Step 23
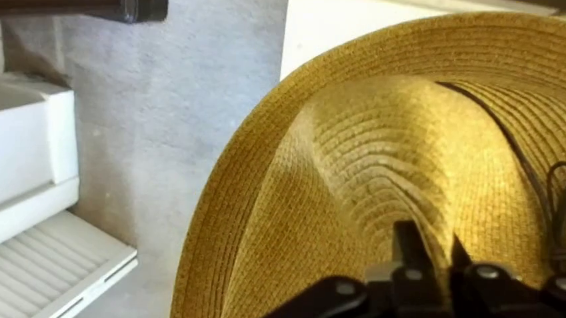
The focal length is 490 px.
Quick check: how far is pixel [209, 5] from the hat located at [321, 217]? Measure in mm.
Just about 1004mm.
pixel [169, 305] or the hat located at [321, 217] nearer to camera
The hat located at [321, 217].
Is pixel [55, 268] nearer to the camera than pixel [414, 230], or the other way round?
Pretty sure it's pixel [414, 230].
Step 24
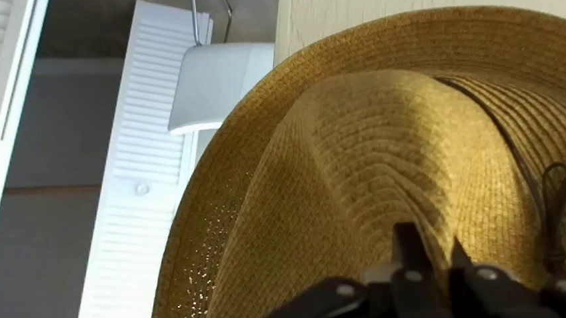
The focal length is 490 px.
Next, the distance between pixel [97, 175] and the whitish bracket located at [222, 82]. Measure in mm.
Close to 912mm.
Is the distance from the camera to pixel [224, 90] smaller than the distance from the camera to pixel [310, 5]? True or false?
False.
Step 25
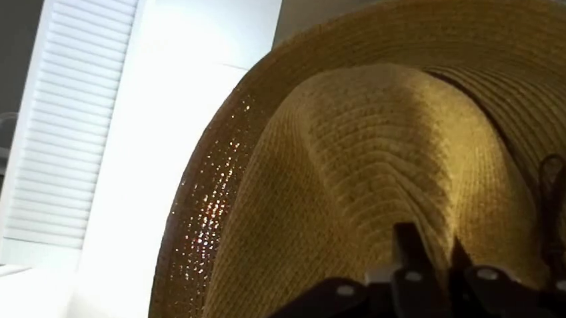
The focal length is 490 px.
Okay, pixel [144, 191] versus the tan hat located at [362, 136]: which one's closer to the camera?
That's the tan hat located at [362, 136].
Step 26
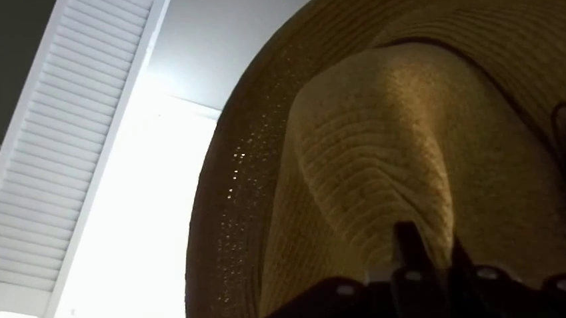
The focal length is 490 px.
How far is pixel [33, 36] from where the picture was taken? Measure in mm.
About 1908mm.
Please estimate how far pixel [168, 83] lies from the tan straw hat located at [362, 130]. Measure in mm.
~2123mm
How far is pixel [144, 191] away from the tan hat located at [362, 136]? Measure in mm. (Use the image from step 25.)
About 2063mm apart.
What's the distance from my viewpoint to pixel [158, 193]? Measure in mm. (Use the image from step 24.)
1988mm from the camera.
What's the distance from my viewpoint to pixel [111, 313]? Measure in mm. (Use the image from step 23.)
I'd estimate 1609mm.
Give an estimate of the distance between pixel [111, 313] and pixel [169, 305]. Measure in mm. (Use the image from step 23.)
229mm
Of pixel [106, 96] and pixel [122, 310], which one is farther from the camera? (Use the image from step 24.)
Pixel [106, 96].
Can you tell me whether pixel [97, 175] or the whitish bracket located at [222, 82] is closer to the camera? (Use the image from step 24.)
It looks like the whitish bracket located at [222, 82] is nearer.
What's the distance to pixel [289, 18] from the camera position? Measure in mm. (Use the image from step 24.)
About 486mm from the camera.
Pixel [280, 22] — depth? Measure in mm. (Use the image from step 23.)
Pixel [280, 22] sits about 1081mm away.
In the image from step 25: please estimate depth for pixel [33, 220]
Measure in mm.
1704mm or so.
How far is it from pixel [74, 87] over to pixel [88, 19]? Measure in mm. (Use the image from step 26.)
About 243mm, straight-line.
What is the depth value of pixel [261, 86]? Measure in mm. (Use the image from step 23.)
It's 1151mm away.
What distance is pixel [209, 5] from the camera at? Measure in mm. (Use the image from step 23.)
Pixel [209, 5] sits about 1130mm away.
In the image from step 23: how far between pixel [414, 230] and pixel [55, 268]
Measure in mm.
I'd say 1314mm.
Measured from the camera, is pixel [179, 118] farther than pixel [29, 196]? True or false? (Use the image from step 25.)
True.
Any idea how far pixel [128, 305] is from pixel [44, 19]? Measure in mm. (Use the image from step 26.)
Close to 1101mm.
